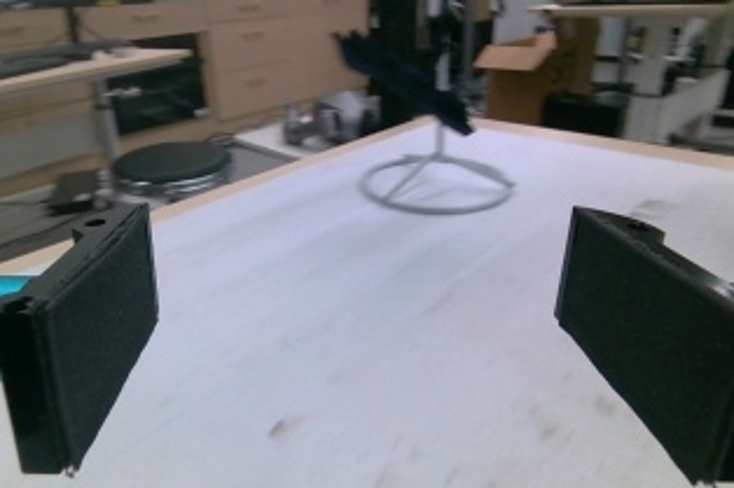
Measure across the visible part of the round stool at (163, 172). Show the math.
True size: about 28.4 cm
Edge pixels: (113, 172), (230, 172)
Apparent size = 230 - 113 = 117 px
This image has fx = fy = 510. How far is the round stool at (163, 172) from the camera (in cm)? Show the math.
Distance from the camera = focal length * true size / apparent size = 510 * 28.4 / 117 = 123.8 cm
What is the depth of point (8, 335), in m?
0.061
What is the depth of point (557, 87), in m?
2.181
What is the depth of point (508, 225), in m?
0.393
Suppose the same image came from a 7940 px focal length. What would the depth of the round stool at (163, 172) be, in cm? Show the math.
Distance from the camera = focal length * true size / apparent size = 7940 * 28.4 / 117 = 1927.3 cm
